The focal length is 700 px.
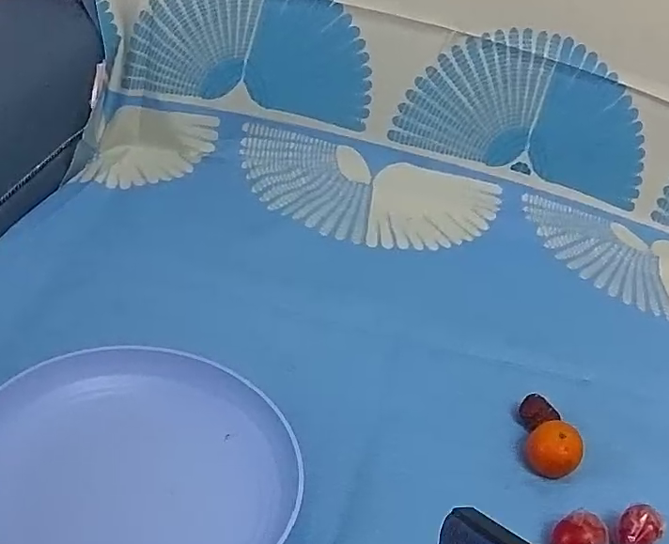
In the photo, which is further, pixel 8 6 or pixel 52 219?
pixel 8 6

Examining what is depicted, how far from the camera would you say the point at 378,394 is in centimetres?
48.8

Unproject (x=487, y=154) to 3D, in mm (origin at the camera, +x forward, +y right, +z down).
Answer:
(740, 166, -127)

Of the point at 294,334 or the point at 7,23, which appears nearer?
the point at 294,334

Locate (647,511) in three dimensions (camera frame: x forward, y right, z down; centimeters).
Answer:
(39.2, 20.2, 14.2)

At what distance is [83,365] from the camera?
0.436 meters

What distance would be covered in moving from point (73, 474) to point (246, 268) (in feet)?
0.839

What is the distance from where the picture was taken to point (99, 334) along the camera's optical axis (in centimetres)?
49.5

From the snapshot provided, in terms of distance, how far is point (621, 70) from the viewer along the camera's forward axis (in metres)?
0.684

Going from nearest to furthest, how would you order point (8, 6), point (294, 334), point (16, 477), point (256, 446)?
1. point (16, 477)
2. point (256, 446)
3. point (294, 334)
4. point (8, 6)

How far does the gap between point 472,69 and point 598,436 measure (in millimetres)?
402

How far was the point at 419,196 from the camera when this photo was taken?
2.356 feet

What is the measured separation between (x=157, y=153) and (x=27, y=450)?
1.380 feet

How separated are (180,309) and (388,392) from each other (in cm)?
17.4

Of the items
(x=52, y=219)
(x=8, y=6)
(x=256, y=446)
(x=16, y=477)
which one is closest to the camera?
(x=16, y=477)

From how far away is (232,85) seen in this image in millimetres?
736

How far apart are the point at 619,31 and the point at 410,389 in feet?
1.495

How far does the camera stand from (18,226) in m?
0.577

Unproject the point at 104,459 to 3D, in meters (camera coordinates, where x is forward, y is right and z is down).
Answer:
(0.395, -0.137, 0.113)

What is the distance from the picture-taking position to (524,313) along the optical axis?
589 millimetres

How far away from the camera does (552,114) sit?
28.12 inches

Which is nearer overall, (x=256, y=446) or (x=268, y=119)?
(x=256, y=446)

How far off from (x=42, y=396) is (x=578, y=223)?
558 millimetres
